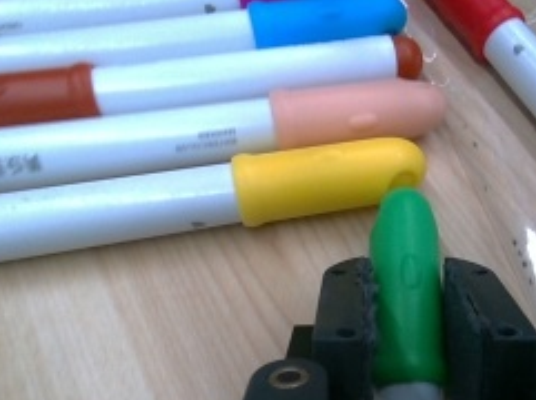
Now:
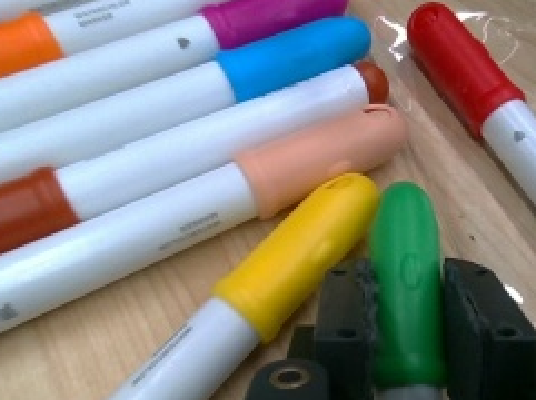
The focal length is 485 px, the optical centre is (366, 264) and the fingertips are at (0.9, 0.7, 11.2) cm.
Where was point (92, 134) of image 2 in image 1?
[123, 47]
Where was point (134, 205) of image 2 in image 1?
[158, 113]
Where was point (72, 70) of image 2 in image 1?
out of view
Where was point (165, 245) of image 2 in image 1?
[181, 147]
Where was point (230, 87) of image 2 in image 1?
[253, 34]
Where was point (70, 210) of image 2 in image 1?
[95, 103]
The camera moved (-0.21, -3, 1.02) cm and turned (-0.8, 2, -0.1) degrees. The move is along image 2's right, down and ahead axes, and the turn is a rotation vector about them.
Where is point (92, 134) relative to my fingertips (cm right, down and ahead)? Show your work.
Match in image 1: (123, 47)
Lens distortion: small
Without the rotation = (123, 47) rotated by (0.8, -2, 0.1) degrees = (100, 34)
Disparity in y = 34 - 134 = -100 px
Pixels from centre = 34 - 264 = -230 px
Depth = (focal length * move down - pixels from centre * move ahead) / disparity = (485 * (-3) - (-230) * 1.02) / (-100) = (-1455 - (-234.6)) / (-100) = -1220.4 / (-100) = 12.2 cm
Right of the camera = (x - centre x) * depth / focal length = (92 - 366) * 12.2 / 485 = -6.9 cm
Down from the camera = (y - centre y) * depth / focal length = (134 - 264) * 12.2 / 485 = -3.3 cm
From the fingertips = (right, down, depth) - fingertips = (-6.9, -3.3, 12.2) - (0.9, 0.7, 11.2) = (-7.8, -4.0, 1.0) cm
If I closed now, would that point be between the fingertips? no
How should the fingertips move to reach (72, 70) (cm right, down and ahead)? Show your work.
Match in image 1: out of view, so can't triangulate
Depth by eye ≈ 12.3 cm
Right of the camera = (x - centre x) * depth / focal length = (72 - 366) * 12.3 / 485 = -7.5 cm
Down from the camera = (y - centre y) * depth / focal length = (70 - 264) * 12.3 / 485 = -4.9 cm
From the fingertips = (right, down, depth) - fingertips = (-7.5, -4.9, 12.3) - (0.9, 0.7, 11.2) = (-8.4, -5.6, 1.1) cm
If I closed now, would that point be between the fingertips? no
